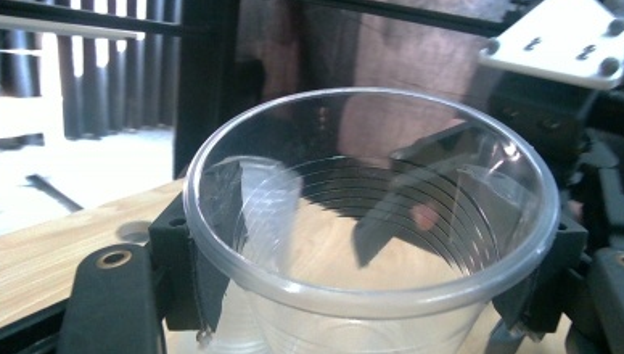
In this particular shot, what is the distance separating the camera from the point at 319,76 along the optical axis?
1427 millimetres

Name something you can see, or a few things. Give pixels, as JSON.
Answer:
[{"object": "single clear plastic cup", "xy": [370, 304]}]

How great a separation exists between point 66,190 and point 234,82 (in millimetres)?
891

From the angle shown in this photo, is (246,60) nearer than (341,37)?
No

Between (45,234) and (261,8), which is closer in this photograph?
(45,234)

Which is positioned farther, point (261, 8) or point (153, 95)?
point (153, 95)

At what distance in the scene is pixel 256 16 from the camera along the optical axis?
146.1 cm

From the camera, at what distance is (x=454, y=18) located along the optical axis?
1.06 metres

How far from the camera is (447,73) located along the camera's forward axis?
1210 millimetres

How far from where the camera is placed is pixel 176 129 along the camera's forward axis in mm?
1415

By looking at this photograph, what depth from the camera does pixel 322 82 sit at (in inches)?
56.34

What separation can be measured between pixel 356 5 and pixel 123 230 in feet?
3.45

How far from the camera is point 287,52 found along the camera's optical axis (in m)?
1.46

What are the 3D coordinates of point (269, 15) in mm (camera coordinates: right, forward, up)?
(-174, 1433, 663)

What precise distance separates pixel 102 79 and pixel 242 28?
1071mm

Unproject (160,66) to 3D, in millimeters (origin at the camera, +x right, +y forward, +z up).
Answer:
(-1012, 2333, 734)

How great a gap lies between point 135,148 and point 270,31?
121.1 centimetres

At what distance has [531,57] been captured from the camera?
0.17 m
